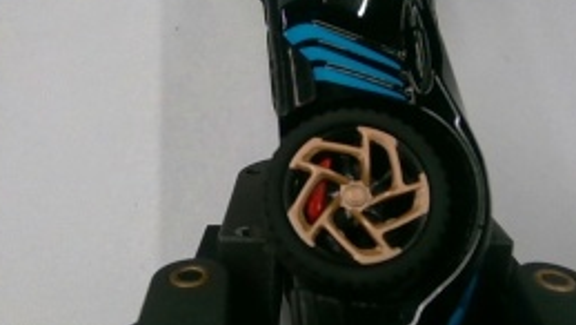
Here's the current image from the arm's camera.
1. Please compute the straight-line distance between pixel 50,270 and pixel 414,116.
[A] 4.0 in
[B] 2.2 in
A
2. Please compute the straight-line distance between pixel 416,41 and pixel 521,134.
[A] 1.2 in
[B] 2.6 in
B
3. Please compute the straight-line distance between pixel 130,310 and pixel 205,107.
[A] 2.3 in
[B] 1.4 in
A
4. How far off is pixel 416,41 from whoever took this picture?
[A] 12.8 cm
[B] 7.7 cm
B
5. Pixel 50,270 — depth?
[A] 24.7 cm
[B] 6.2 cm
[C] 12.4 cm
C
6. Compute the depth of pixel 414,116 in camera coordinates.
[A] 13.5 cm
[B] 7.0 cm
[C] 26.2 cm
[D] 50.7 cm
B
